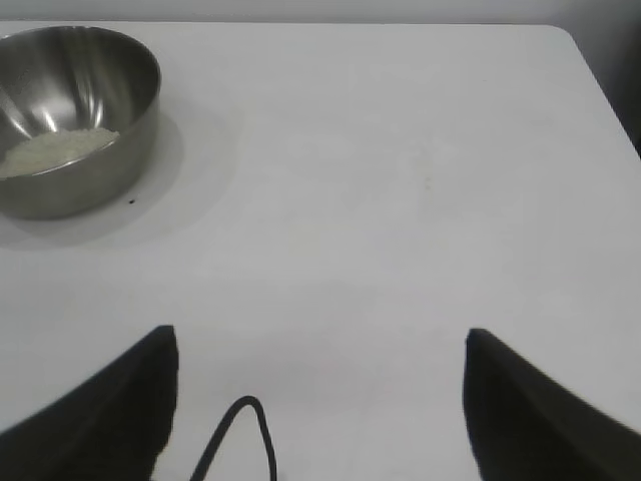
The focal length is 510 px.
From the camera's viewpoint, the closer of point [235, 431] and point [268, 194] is point [235, 431].
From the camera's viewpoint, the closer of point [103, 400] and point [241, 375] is point [103, 400].
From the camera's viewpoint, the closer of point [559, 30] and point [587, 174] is point [587, 174].
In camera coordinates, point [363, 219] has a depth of 427 mm.
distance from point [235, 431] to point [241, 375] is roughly 36 mm
